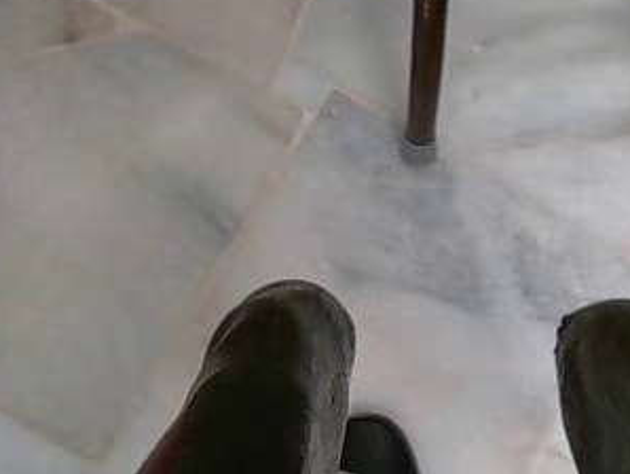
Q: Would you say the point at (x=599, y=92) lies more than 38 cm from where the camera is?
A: Yes.
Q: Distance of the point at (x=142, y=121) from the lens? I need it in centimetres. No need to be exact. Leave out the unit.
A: 70
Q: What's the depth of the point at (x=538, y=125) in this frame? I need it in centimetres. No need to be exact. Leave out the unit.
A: 67
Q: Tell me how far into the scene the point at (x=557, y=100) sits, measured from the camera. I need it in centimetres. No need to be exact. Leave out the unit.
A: 67
